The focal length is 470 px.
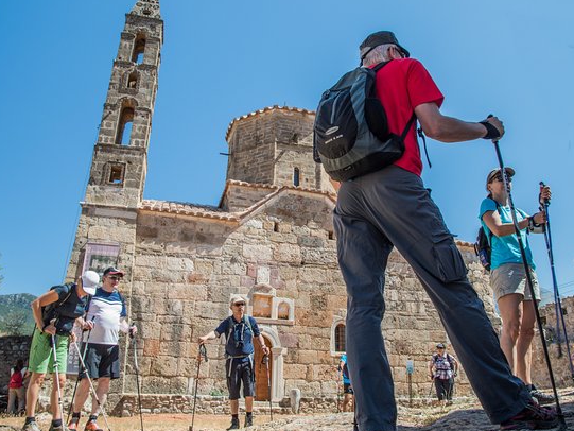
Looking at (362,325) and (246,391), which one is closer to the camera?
(362,325)

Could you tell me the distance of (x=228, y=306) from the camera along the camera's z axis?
11871mm

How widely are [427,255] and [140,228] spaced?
1083 cm

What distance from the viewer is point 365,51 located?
9.74 ft

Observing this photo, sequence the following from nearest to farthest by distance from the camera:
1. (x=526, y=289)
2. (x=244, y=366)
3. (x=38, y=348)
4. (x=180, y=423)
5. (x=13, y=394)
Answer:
(x=526, y=289)
(x=38, y=348)
(x=244, y=366)
(x=180, y=423)
(x=13, y=394)

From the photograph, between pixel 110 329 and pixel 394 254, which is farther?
pixel 394 254

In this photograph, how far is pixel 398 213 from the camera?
2306 mm

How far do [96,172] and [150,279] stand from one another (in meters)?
3.31

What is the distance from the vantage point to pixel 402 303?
1292cm

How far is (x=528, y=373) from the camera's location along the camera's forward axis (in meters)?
4.06

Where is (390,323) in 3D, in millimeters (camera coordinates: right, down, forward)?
(2823, 2914, 12596)

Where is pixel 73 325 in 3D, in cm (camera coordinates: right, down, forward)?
(-250, 129, 566)

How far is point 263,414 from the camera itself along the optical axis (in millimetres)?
10507

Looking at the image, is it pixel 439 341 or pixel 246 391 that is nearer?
pixel 246 391

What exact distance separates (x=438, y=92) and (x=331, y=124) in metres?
0.62

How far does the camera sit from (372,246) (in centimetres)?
244

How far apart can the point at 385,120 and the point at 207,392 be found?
32.3 ft

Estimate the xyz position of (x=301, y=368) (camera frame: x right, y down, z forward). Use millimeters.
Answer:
(379, 3814, 11717)

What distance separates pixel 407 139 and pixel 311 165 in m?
13.6

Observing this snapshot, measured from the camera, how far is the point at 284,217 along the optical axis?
1317 centimetres

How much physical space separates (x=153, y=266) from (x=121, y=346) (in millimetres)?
1971

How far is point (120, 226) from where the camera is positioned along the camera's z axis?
39.1 feet

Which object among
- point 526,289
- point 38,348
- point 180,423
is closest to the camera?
point 526,289
